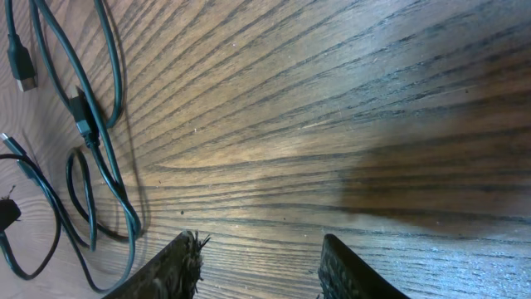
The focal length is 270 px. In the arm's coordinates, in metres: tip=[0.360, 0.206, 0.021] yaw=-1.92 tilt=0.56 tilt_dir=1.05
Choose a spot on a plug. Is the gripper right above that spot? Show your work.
Plug: pixel (22, 70)
Where the gripper would land: (299, 207)
Gap right in the picture: about -0.257 m
Gap up in the picture: about 0.052 m
Picture right, in the arm's axes = (cos(yaw), sin(yaw)) = (cos(-1.92), sin(-1.92)) = (-0.342, -0.940)
Picture up, in the arm's axes = (-sin(yaw), cos(yaw)) = (0.940, -0.342)
Move = gap right * picture right + gap up * picture up = -0.257 * (-0.342, -0.940) + 0.052 * (0.940, -0.342) = (0.137, 0.224) m
Goal = tip + move = (0.360, 0.206) + (0.137, 0.224) = (0.497, 0.430) m
Length of the move = sqrt(0.137^2 + 0.224^2) = 0.263 m
Lined up (within 0.02 m)? 0.263 >= 0.02, so no
